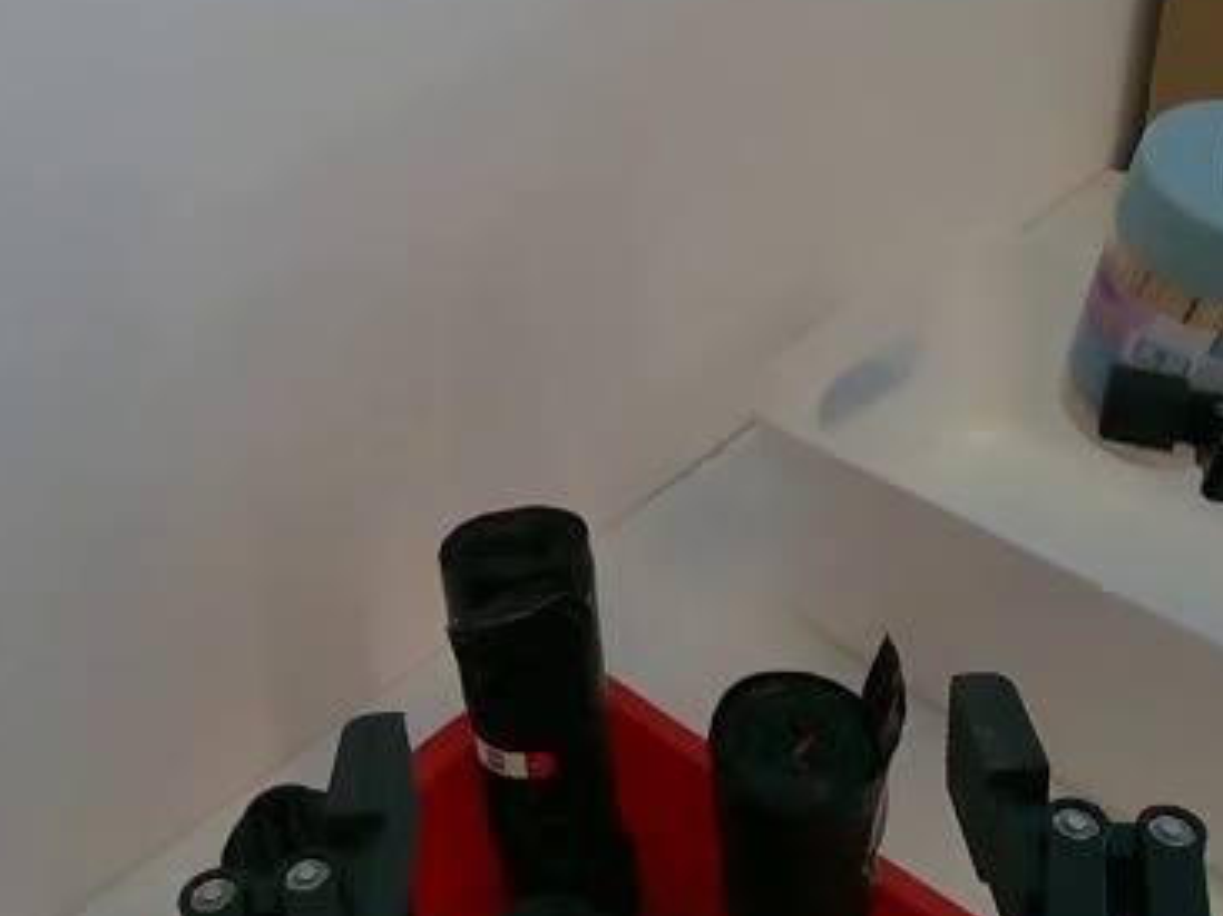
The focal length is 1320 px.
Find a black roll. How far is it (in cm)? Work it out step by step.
Location: (803, 743)
Edges: (720, 824), (880, 824)
Size in the image = 880 - 720 = 160 px
Actual size: about 4.0 cm
Depth = focal length * actual size / size in the image = 1320 * 4.0 / 160 = 33.0 cm
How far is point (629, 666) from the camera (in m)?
0.58
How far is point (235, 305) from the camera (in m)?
0.46
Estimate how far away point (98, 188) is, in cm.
41.0
